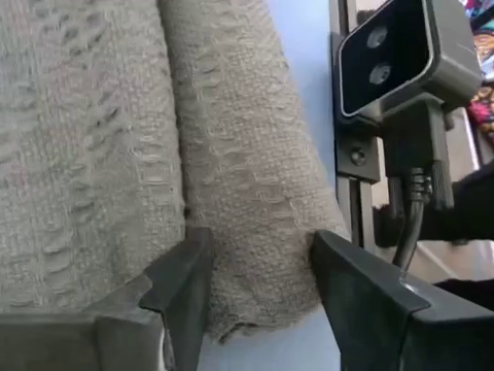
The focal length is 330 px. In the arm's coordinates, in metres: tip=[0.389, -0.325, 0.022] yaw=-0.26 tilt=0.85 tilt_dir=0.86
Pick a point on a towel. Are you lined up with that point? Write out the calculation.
Towel: at (257, 278)
Going straight down, the gripper lands at: (261, 247)
Gap right in the picture ≈ -0.002 m
Gap up in the picture ≈ -0.011 m
Picture right, in the arm's axes = (cos(yaw), sin(yaw)) = (cos(-0.26), sin(-0.26)) = (0.966, -0.257)
Picture up, in the arm's axes = (-sin(yaw), cos(yaw)) = (0.257, 0.966)
Move = gap right × picture right + gap up × picture up = -0.002 × (0.966, -0.257) + (-0.011) × (0.257, 0.966) = (-0.005, -0.010) m
Goal = tip + move = (0.389, -0.325) + (-0.005, -0.010) = (0.384, -0.335) m
Length of the move = √((-0.005)² + (-0.010)²) = 0.011 m
Lined up (within 0.02 m)? 0.011 < 0.02, so yes
